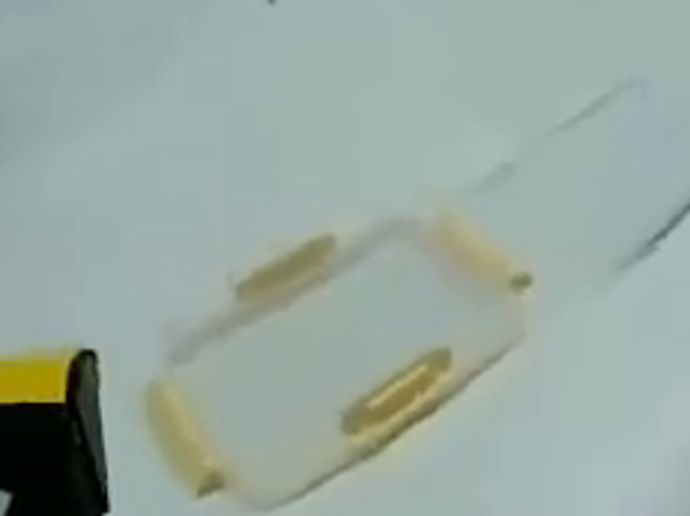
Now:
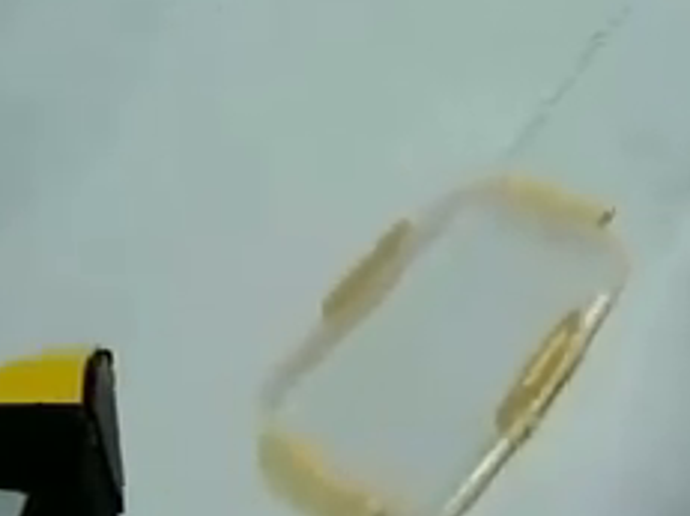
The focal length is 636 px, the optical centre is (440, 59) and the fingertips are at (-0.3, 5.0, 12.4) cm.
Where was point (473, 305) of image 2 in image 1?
[369, 324]
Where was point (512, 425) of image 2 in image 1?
[358, 433]
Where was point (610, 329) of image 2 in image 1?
[490, 379]
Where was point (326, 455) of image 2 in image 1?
[196, 414]
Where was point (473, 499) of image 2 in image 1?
[313, 487]
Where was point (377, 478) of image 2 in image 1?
[227, 447]
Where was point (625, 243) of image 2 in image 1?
[528, 310]
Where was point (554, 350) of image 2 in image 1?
[412, 380]
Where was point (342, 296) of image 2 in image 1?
[257, 284]
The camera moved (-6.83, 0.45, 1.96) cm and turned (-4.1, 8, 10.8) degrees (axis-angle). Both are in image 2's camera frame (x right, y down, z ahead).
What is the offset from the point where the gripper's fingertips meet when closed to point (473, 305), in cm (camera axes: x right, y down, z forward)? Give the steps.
Same point in image 1: (369, 324)
Lens distortion: large, but it mostly cancels out here
With the camera's turn undone = (369, 324) rotated by (4.1, -8, -10.8) degrees = (328, 294)
Disparity in x = 328 - 473 = -145 px
Pixels from centre = 328 - 440 = -112 px
Depth = (focal length * move right - pixels from centre * move ahead) / disparity = (636 * (-6.83) - (-112) * 1.96) / (-145) = (-4343.88 - (-219.52)) / (-145) = -4124.36 / (-145) = 28.4 cm
Right of the camera: about 1.6 cm
Down from the camera: about 11.7 cm
From the fingertips = (right, down, depth) - fingertips = (1.6, 11.7, 28.4) - (-0.3, 5.0, 12.4) = (1.9, 6.7, 16.0) cm
Between the fingers? no
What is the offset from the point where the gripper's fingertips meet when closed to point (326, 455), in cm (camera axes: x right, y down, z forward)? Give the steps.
Same point in image 1: (196, 414)
Lens distortion: too large to triangulate
Depth by eye: about 23.1 cm
Right of the camera: about -4.9 cm
Down from the camera: about 17.0 cm
From the fingertips = (right, down, depth) - fingertips = (-4.9, 17.0, 23.1) - (-0.3, 5.0, 12.4) = (-4.6, 12.0, 10.7) cm
Between the fingers? no
